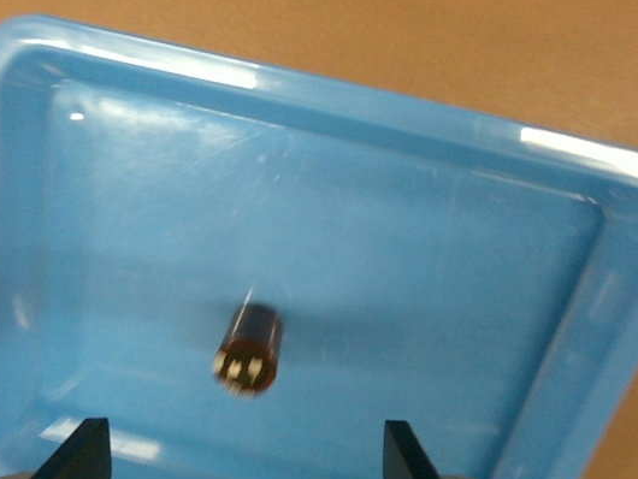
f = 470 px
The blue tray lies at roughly 24.8cm from the camera.
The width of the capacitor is 2.8cm.
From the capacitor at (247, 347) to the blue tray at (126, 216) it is 9.8cm.
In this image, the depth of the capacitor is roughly 21.6cm.
